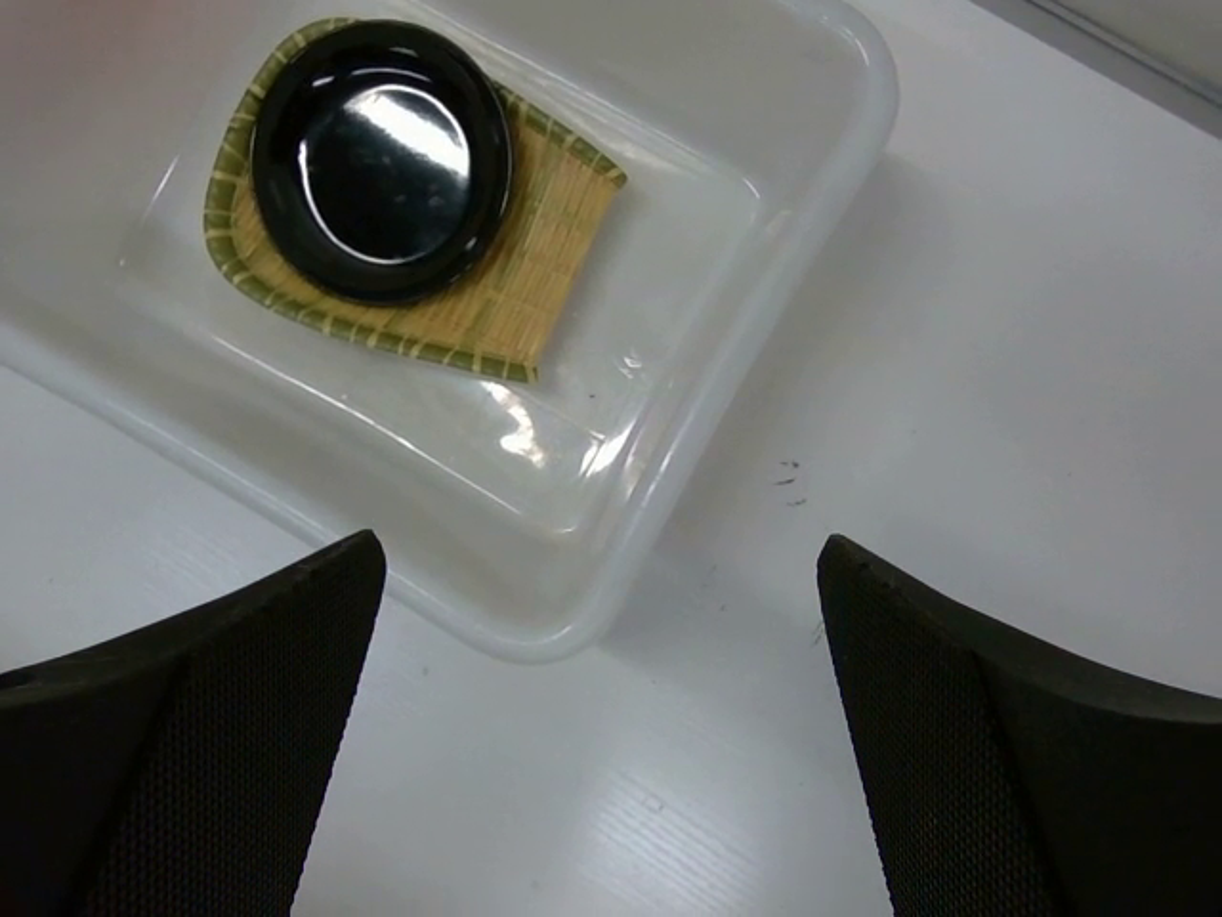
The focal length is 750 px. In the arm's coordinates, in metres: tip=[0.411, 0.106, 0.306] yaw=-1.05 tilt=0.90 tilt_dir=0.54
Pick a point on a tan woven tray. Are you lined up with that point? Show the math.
Tan woven tray: at (489, 325)
Spot straight below the gripper: (626, 511)
Error right in the picture ≈ -0.078 m
Error up in the picture ≈ 0.095 m
Picture right, in the arm's axes = (cos(yaw), sin(yaw)) = (cos(-1.05), sin(-1.05)) = (0.498, -0.867)
Picture up, in the arm's axes = (-sin(yaw), cos(yaw)) = (0.867, 0.498)
Move = error right * picture right + error up * picture up = -0.078 * (0.498, -0.867) + 0.095 * (0.867, 0.498) = (0.044, 0.115) m
Goal = tip + move = (0.411, 0.106) + (0.044, 0.115) = (0.455, 0.221) m
Length of the move = sqrt(0.044^2 + 0.115^2) = 0.123 m
Lined up (within 0.02 m)? 0.123 >= 0.02, so no
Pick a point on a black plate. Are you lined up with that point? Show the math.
Black plate: at (379, 148)
Spot straight below the gripper: (626, 511)
Error right in the picture ≈ -0.139 m
Error up in the picture ≈ 0.192 m
Picture right, in the arm's axes = (cos(yaw), sin(yaw)) = (cos(-1.05), sin(-1.05)) = (0.498, -0.867)
Picture up, in the arm's axes = (-sin(yaw), cos(yaw)) = (0.867, 0.498)
Move = error right * picture right + error up * picture up = -0.139 * (0.498, -0.867) + 0.192 * (0.867, 0.498) = (0.097, 0.216) m
Goal = tip + move = (0.411, 0.106) + (0.097, 0.216) = (0.508, 0.322) m
Length of the move = sqrt(0.097^2 + 0.216^2) = 0.237 m
Lined up (within 0.02 m)? 0.237 >= 0.02, so no
